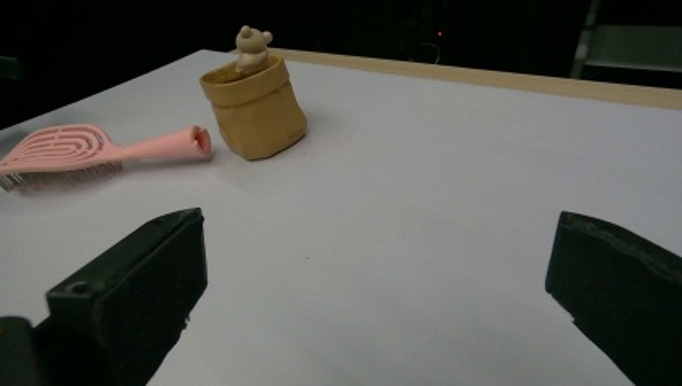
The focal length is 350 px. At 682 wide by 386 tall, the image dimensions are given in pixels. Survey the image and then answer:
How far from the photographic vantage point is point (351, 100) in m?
0.408

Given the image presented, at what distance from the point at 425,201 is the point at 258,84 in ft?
0.555

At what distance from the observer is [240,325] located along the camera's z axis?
198 millimetres

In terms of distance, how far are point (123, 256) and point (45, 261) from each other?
0.281 metres

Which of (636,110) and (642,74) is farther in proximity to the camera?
(642,74)

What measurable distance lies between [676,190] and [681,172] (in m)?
0.022

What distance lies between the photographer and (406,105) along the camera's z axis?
37.6 centimetres

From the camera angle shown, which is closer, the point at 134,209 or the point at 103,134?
the point at 134,209

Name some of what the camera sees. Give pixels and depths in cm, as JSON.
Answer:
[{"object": "brush", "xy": [81, 151], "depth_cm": 34.3}]

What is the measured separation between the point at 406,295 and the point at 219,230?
0.148 m

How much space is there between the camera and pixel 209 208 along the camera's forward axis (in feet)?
0.947

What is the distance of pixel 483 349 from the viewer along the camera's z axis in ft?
0.543

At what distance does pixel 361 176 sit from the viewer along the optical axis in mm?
290

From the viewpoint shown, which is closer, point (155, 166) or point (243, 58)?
point (243, 58)

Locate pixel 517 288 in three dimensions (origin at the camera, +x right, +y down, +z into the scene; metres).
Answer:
(0.095, 0.052, 0.188)

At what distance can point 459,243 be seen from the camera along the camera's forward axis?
8.59 inches

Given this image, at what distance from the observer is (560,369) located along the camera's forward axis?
0.503 ft

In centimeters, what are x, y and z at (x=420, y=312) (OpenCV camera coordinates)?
(4.3, 6.4, 18.6)
